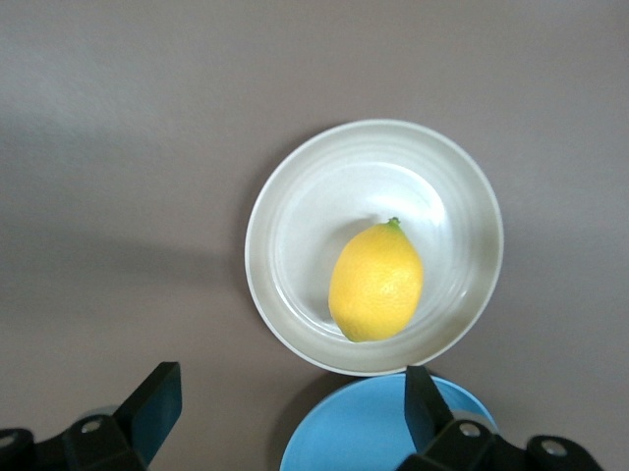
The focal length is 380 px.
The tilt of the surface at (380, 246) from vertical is 43°.
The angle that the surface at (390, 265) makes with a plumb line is 64°.
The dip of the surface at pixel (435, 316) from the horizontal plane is 24°.
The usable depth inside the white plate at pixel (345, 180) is 0.02 meters.
